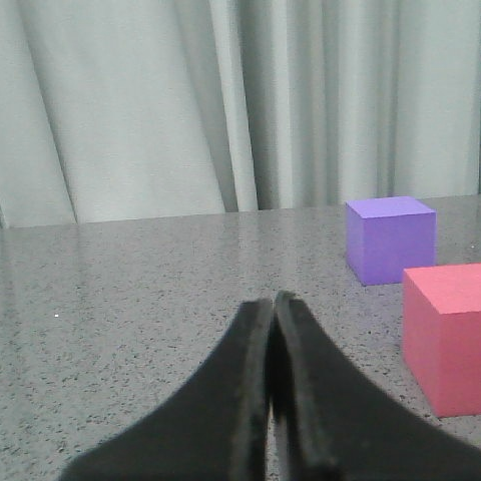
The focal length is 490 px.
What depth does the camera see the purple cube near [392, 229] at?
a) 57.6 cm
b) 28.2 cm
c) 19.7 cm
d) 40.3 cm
d
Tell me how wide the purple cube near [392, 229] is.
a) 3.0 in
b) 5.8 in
a
